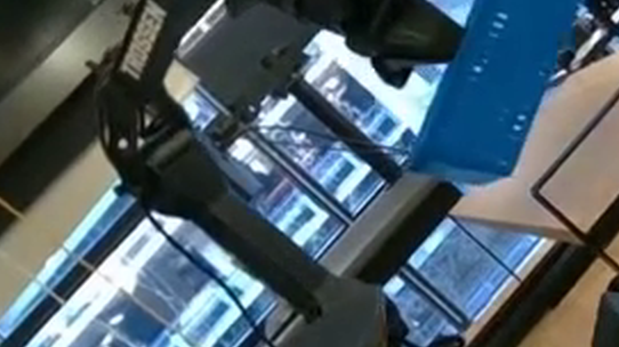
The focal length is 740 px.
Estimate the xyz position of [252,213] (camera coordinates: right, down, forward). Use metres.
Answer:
(-0.054, 0.041, 0.767)

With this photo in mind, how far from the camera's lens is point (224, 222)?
2.465ft

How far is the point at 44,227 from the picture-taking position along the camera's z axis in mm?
3500

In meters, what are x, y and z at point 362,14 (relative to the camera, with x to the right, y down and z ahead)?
(0.042, -0.120, 0.563)

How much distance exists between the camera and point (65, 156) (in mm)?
3490

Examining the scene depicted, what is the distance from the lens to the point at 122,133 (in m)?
0.736

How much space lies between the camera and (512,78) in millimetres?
468

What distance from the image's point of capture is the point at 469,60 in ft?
1.518

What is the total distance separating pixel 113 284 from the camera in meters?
3.494

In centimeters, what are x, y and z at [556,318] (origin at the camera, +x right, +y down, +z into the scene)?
(25.0, 14.7, 72.0)

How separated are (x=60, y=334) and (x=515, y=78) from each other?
3.356m

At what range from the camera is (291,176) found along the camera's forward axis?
3.056 m

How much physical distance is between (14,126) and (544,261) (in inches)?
118.75

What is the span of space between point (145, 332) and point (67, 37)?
1.338 metres

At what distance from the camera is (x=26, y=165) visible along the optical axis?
3.491m
